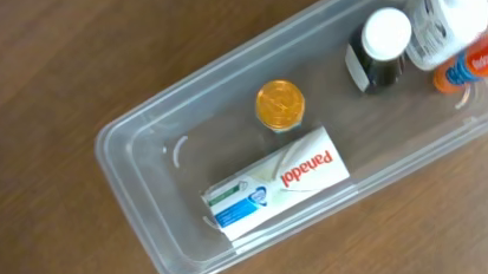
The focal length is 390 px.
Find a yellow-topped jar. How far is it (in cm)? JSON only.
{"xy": [280, 103], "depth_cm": 31.2}
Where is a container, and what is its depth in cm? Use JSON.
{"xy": [189, 136], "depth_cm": 37.2}
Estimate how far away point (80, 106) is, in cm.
37.9
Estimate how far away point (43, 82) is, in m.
0.38
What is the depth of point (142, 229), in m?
0.28
